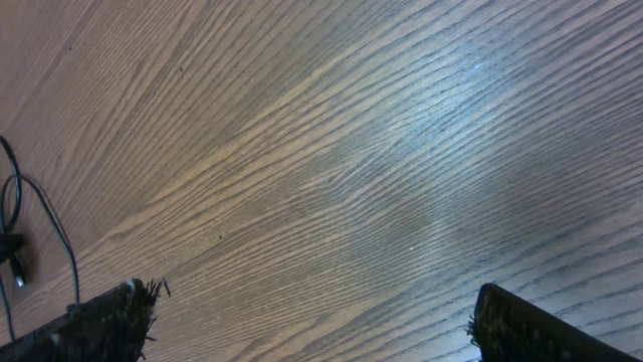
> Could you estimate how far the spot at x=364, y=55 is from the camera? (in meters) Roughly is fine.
Relative to the camera, the spot at x=364, y=55 sits at a depth of 0.22m.
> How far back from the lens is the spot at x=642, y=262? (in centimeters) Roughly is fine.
The spot at x=642, y=262 lies at roughly 17cm from the camera.
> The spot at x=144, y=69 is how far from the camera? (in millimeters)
The spot at x=144, y=69 appears at a camera distance of 315mm.
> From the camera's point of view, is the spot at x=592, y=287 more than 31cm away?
Nope.
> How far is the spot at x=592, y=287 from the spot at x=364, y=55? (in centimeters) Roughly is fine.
Taking depth into account, the spot at x=592, y=287 and the spot at x=364, y=55 are 19cm apart.
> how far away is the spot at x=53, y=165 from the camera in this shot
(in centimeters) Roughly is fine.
From the viewpoint of this photo, the spot at x=53, y=165 is 40cm away.
